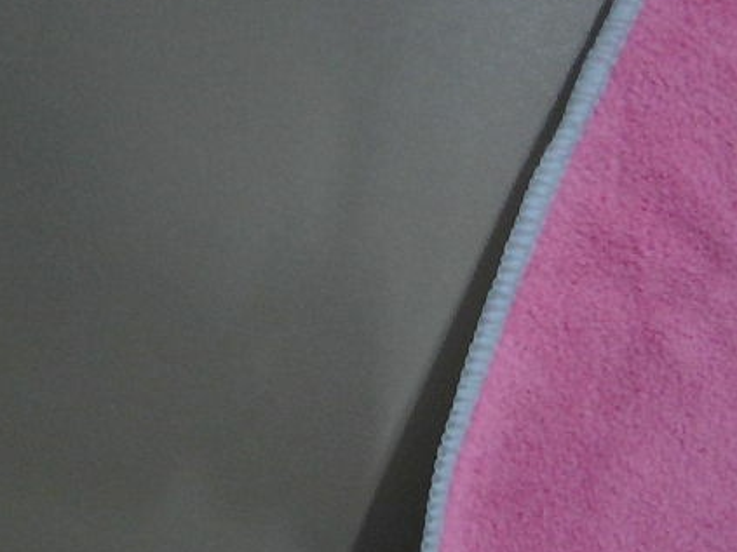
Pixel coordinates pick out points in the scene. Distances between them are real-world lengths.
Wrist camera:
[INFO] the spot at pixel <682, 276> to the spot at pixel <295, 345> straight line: 95 millimeters
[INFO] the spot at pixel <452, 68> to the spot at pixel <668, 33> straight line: 57 millimeters
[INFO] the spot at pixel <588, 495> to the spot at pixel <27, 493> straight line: 120 millimeters
